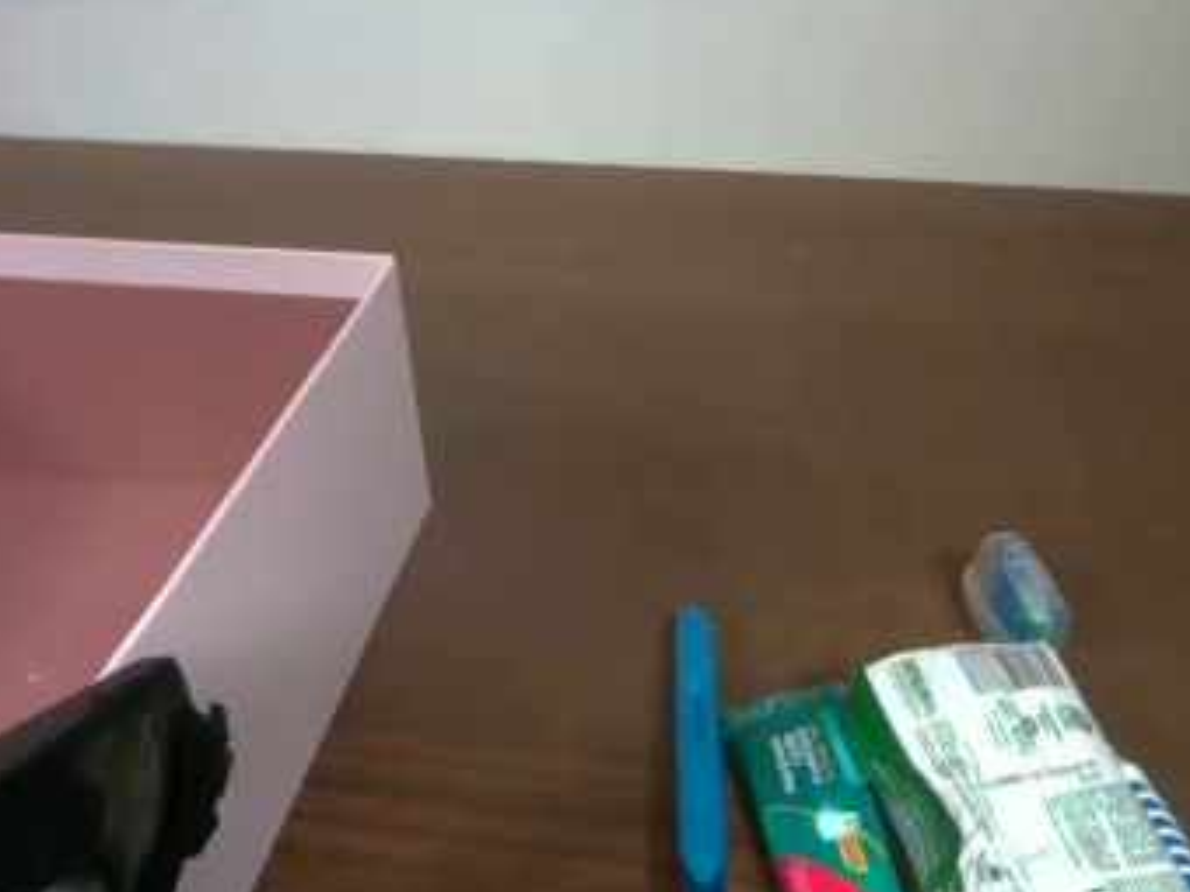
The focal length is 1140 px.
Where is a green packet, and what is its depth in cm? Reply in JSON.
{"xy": [799, 774], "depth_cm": 27.2}
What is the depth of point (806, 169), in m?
0.623
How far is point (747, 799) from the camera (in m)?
0.280
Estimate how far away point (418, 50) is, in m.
0.606
